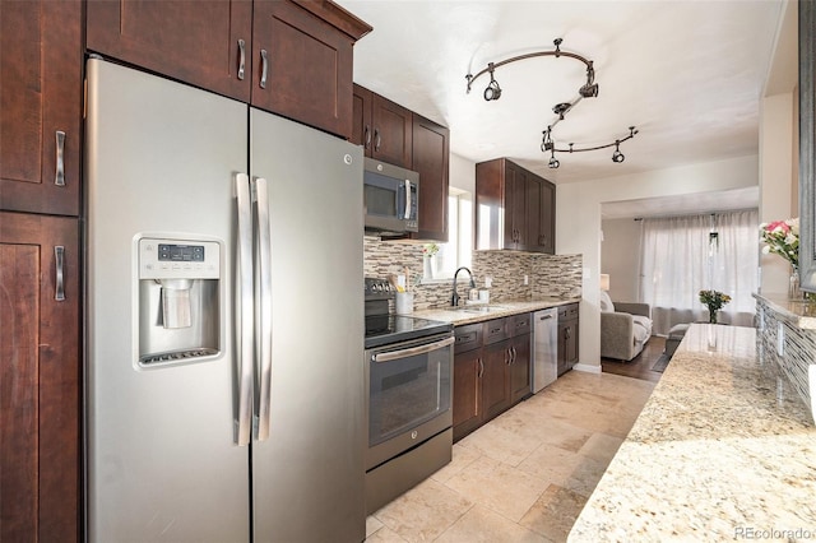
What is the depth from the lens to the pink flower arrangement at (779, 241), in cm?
135.9
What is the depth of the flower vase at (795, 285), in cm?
167.6
